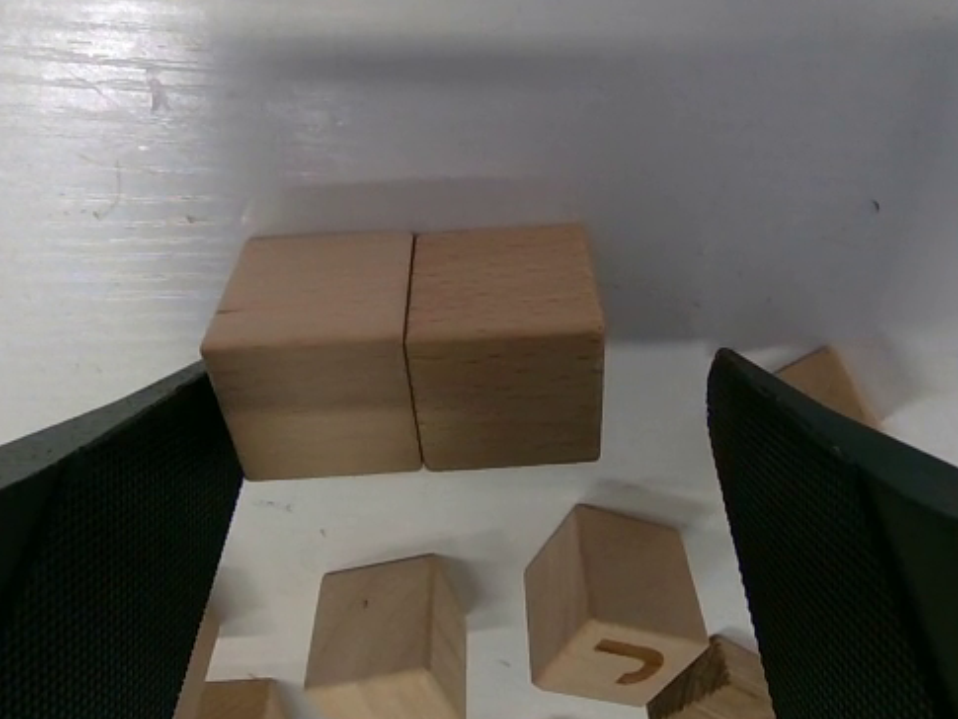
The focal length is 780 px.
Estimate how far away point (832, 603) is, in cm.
8.9
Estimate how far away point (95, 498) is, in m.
0.092
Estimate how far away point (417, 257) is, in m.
0.129
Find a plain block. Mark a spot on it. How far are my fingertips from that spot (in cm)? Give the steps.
Where the fingertips would meet: pixel (480, 355), depth ≈ 14.9 cm
Plain block: pixel (305, 338), depth ≈ 11.3 cm
Ahead = object depth − fingertip depth = 11.3 − 14.9 = -3.6 cm
Right of the fingertips ≈ -2.4 cm
Down from the fingertips ≈ -0.7 cm
Distance = √(ahead² + right² + down²) = √((-3.6)² + (-2.4)² + (-0.7)²) = 4.4 cm
